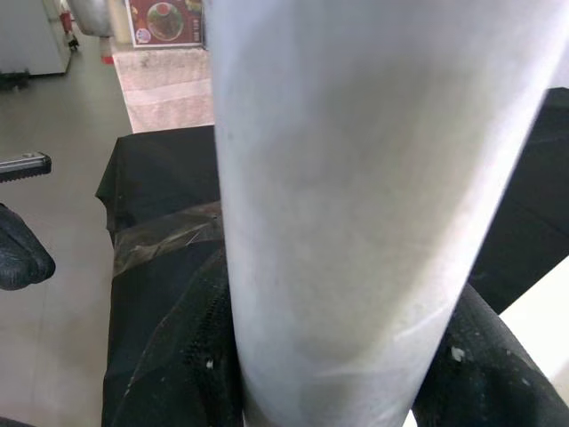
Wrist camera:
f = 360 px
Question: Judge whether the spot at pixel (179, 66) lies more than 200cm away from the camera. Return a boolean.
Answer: false

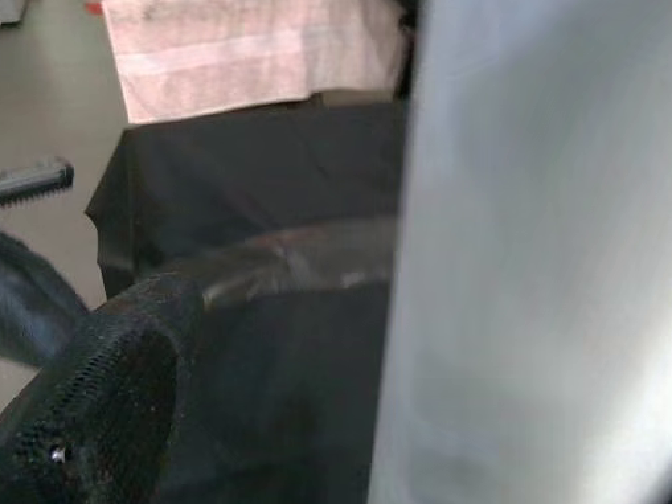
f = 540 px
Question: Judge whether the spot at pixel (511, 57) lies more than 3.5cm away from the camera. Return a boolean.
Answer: true

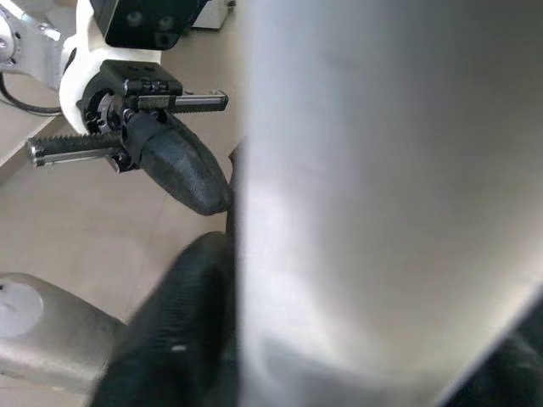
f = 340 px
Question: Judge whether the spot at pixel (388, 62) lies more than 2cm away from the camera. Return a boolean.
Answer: true

